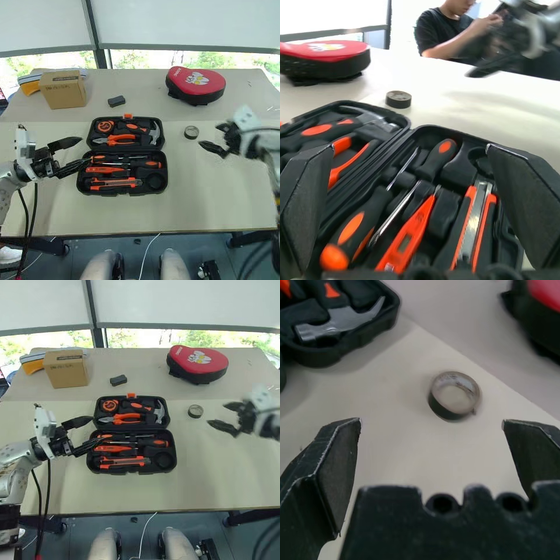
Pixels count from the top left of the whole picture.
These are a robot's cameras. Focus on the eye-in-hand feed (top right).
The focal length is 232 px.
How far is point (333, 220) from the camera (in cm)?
18.4
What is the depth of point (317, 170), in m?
0.083
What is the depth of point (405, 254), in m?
0.165
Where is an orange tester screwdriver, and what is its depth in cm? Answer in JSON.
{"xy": [408, 241], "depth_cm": 17.5}
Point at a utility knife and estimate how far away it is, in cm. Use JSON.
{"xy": [475, 224], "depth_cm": 19.3}
